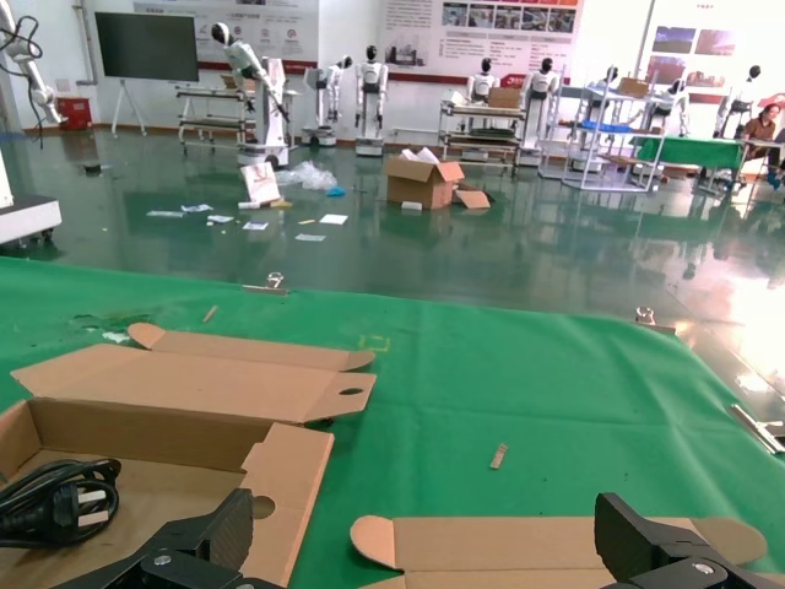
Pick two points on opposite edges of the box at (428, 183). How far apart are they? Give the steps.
Physical size ≈ 57.3 cm
Edge pixels: (388, 180), (454, 186)
Size in pixels = sqrt((454 - 388)^2 + (186 - 180)^2) = 66 px
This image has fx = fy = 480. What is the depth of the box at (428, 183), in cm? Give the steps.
Distance = focal length * physical size / size in pixels = 480 * 57.3 / 66 = 416.7 cm
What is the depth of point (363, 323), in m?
0.687
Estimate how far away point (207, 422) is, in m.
0.399
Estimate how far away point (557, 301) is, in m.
2.609
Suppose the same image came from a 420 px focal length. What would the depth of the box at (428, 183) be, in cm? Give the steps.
Distance = focal length * physical size / size in pixels = 420 * 57.3 / 66 = 364.6 cm
